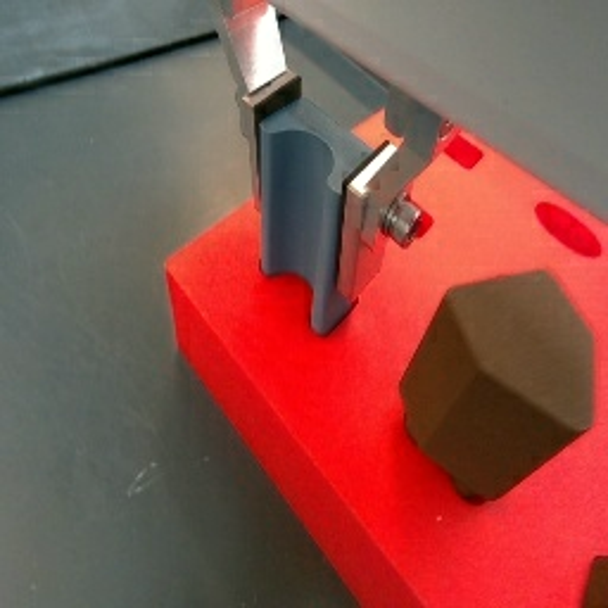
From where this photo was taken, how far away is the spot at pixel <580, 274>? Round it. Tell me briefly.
Somewhere near 7 inches.
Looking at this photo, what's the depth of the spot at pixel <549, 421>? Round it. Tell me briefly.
The depth is 3 inches.
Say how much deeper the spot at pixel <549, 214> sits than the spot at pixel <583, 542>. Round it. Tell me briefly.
The spot at pixel <549, 214> is farther by 4 inches.
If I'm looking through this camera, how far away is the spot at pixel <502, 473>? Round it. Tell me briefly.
4 inches, roughly.
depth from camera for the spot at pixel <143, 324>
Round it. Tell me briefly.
The camera is 8 inches from the spot at pixel <143, 324>.
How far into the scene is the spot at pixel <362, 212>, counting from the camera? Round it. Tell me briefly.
Roughly 4 inches.
